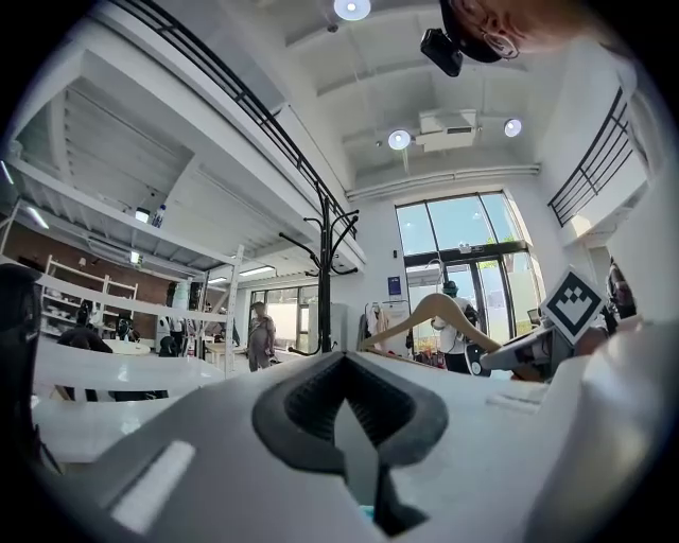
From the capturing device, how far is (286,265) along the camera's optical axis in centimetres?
397.8

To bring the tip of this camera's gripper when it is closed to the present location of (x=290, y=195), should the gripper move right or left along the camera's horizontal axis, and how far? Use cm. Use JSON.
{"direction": "left", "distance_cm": 56.7}

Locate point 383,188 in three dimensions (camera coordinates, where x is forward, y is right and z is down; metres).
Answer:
(3.995, 1.159, -2.226)

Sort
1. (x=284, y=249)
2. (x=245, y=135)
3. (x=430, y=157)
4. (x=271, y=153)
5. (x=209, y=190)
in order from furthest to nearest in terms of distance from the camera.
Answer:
1. (x=430, y=157)
2. (x=284, y=249)
3. (x=209, y=190)
4. (x=271, y=153)
5. (x=245, y=135)

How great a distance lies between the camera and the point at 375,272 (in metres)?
3.868

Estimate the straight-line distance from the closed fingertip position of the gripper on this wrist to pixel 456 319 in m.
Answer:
0.241

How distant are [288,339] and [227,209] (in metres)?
3.699

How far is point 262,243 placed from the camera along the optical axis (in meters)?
2.923

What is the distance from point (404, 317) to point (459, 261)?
1929 millimetres

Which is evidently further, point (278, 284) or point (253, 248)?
point (278, 284)

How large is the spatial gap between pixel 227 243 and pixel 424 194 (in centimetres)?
491.3

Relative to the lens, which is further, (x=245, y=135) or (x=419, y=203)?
(x=419, y=203)

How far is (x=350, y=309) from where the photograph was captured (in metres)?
3.810

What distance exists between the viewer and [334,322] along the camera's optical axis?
11.312ft

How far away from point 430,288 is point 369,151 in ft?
13.203

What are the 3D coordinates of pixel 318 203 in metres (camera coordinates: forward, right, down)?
(2.023, -0.293, -0.891)

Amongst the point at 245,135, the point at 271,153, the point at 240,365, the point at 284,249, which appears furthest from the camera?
the point at 240,365

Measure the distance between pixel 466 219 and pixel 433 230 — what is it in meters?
0.997

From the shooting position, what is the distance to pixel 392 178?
4061 millimetres

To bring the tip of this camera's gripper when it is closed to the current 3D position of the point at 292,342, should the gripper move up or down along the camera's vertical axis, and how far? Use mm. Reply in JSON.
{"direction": "down", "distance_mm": 1983}

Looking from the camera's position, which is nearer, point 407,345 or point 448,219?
point 407,345

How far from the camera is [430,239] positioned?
3721mm

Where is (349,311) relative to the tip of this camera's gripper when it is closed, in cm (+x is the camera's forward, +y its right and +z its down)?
(368.6, 20.4, 95.2)

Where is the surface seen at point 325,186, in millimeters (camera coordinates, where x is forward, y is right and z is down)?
(2864, -301, -1618)

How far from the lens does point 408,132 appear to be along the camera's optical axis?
3072 mm

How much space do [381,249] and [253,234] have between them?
2928 millimetres

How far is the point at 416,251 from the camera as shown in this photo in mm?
3774
